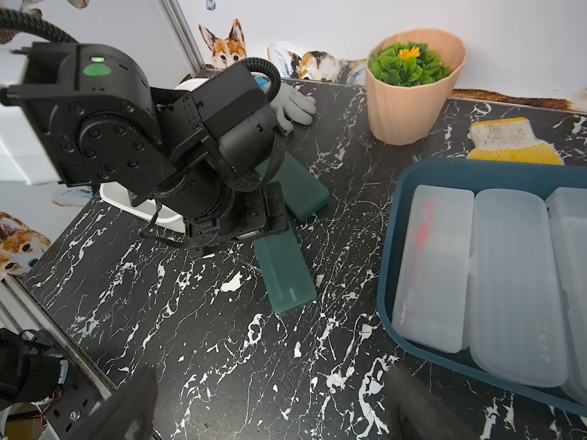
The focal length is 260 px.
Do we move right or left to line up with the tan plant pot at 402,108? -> right
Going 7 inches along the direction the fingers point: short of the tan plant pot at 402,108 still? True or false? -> true
